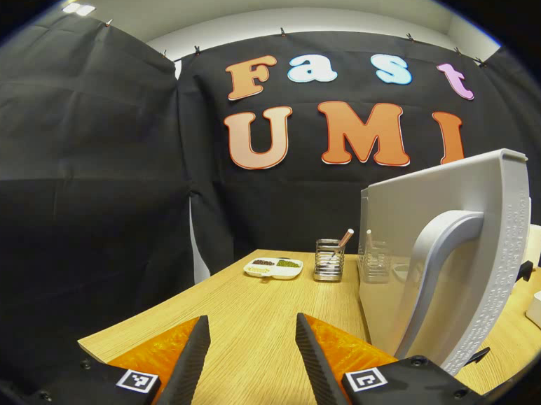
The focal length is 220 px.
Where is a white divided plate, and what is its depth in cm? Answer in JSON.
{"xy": [265, 271], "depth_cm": 59.0}
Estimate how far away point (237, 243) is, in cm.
109.0
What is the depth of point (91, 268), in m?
0.576
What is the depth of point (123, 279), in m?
0.689
